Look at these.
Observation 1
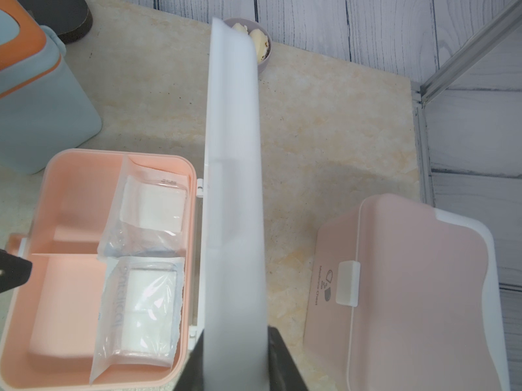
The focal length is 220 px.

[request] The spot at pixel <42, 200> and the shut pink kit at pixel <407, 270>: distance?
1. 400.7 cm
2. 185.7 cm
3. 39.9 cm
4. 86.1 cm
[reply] 3
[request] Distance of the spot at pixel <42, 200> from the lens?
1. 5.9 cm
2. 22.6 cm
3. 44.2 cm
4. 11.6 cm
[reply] 2
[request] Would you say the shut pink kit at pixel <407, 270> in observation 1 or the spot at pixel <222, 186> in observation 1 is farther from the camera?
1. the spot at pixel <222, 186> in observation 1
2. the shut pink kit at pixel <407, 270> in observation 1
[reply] 2
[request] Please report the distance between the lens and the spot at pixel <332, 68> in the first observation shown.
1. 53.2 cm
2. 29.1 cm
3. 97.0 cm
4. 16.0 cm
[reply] 1
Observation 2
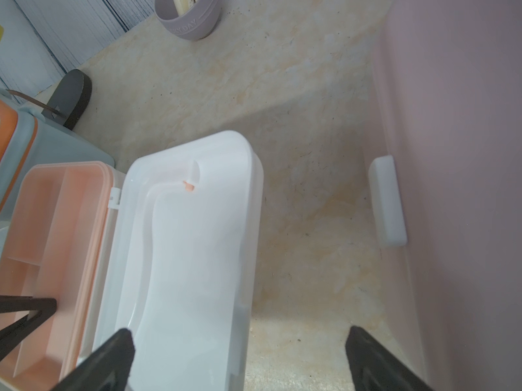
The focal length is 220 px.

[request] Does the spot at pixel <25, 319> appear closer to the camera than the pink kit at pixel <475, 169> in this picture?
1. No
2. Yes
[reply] 1
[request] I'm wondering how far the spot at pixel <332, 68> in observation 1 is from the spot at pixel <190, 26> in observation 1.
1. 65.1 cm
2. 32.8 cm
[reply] 2
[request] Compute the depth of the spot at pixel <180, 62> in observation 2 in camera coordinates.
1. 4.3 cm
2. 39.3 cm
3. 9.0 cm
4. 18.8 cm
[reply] 2
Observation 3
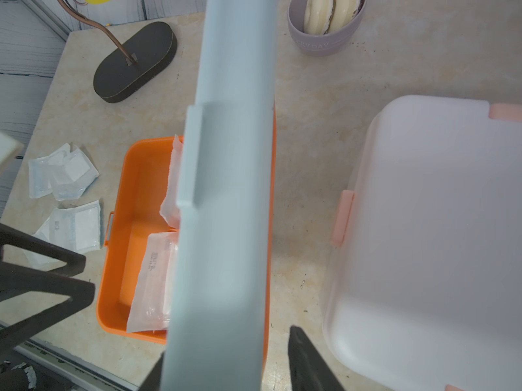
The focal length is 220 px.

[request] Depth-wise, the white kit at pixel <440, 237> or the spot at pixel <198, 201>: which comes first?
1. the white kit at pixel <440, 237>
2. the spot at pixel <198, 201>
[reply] 2
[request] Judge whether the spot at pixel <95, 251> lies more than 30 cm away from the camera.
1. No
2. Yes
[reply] 2
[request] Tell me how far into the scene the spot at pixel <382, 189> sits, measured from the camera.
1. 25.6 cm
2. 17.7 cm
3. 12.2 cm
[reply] 2
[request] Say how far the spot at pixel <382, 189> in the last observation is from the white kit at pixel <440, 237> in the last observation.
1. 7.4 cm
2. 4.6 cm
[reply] 2
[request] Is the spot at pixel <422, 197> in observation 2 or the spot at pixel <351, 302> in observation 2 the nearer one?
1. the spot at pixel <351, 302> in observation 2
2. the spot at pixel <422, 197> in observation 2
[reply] 2
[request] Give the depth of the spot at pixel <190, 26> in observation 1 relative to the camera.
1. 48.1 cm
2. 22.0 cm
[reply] 1
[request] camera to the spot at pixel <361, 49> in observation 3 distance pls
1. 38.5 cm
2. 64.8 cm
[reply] 1
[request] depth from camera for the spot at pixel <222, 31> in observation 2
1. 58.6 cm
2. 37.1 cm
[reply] 2
